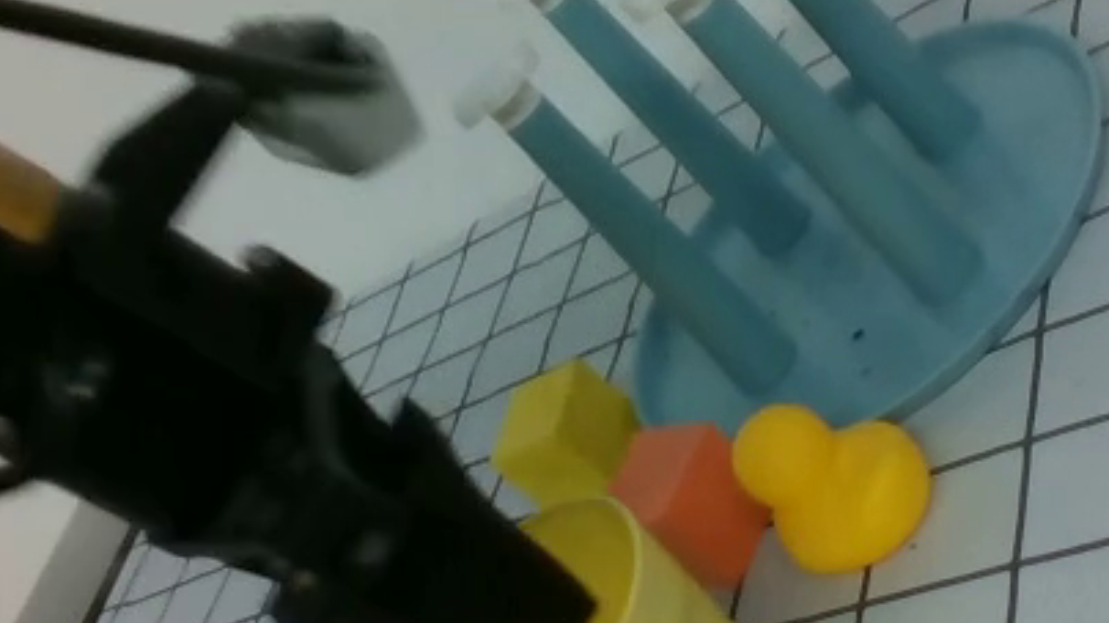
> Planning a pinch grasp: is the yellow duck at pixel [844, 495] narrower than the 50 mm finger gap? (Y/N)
Y
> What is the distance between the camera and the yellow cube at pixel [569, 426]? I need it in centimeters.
Looks like 45.8 cm.
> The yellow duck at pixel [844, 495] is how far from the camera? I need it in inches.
Close to 14.9 in.
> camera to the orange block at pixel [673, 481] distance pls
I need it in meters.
About 0.402 m.
